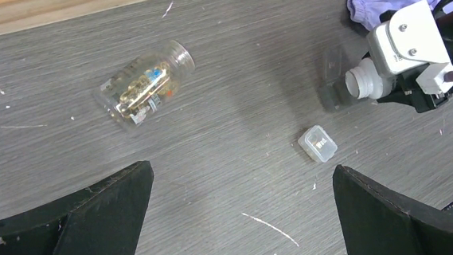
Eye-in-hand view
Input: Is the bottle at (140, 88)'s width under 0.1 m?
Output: yes
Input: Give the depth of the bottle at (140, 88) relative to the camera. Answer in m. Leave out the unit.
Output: 0.284
